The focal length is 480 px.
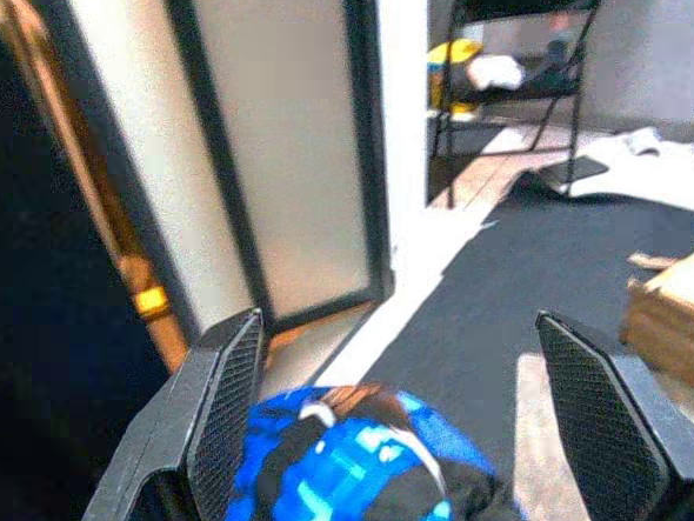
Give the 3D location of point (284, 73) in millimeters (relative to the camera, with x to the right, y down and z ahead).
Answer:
(-111, -331, 840)

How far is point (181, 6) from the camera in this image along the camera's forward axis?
73.3 cm

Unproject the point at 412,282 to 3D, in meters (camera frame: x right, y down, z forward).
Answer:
(0.170, 0.057, 1.238)

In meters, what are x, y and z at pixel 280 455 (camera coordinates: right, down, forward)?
(-0.039, 0.116, 0.281)

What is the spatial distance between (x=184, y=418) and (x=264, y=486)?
8.75 inches

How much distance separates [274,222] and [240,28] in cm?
35.8

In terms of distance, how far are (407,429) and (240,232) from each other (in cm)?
70.8

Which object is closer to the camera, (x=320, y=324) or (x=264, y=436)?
(x=264, y=436)

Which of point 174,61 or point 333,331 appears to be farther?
point 333,331

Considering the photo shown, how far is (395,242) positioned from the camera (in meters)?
1.16

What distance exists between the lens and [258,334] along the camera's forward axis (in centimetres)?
10.7

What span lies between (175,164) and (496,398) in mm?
739

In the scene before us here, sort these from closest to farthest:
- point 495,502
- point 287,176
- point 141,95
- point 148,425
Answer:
point 148,425 < point 495,502 < point 141,95 < point 287,176

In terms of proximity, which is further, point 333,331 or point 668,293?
point 333,331

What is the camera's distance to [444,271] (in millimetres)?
1261

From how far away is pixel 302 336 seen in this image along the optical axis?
1.13m

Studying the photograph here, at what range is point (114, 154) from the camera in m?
0.70

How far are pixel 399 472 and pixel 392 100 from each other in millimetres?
841

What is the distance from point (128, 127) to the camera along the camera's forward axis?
732 mm

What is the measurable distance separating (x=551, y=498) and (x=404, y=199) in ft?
2.22

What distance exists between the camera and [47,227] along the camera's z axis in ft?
0.97

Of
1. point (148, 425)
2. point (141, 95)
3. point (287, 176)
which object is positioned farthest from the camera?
point (287, 176)

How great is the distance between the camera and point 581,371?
0.298 feet
